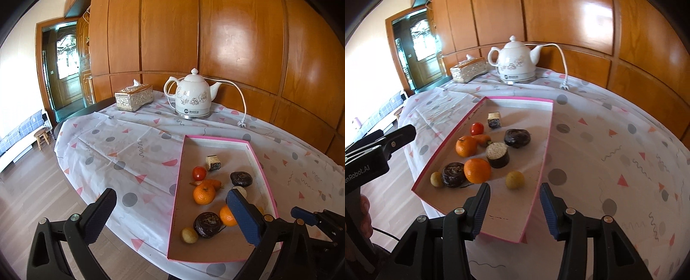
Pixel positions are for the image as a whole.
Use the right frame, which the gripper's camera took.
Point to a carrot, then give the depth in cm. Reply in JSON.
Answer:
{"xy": [483, 139], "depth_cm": 23.8}

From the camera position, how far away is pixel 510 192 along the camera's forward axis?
0.614 feet

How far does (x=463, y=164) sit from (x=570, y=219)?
0.184 m

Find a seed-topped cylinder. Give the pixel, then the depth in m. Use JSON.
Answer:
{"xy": [498, 154], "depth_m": 0.201}

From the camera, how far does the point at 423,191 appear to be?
0.186 meters

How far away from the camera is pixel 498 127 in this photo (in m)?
0.286

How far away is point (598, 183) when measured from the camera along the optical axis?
0.184m

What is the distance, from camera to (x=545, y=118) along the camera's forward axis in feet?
0.963

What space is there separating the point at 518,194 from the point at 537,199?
3.0cm

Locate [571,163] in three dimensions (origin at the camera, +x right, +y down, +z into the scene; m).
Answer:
(0.099, 0.023, 0.214)

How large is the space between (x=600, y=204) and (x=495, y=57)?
0.829 metres

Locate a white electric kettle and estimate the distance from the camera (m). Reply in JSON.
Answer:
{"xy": [515, 61], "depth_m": 0.398}

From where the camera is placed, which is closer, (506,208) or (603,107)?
(506,208)

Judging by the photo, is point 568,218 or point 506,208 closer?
point 568,218

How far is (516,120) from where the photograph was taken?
0.298 m

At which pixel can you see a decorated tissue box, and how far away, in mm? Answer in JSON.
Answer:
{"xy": [469, 69], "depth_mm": 547}

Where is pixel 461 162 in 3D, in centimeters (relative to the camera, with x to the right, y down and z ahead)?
(-9.8, 2.2, 23.2)

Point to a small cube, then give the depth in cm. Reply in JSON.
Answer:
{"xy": [494, 119], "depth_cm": 26.4}

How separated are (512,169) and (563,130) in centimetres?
14.1

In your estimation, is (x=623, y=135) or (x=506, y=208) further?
(x=623, y=135)

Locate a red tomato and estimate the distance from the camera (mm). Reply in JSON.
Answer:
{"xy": [477, 128], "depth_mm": 261}

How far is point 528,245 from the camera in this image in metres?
0.136

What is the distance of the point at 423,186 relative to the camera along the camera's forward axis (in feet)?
0.618
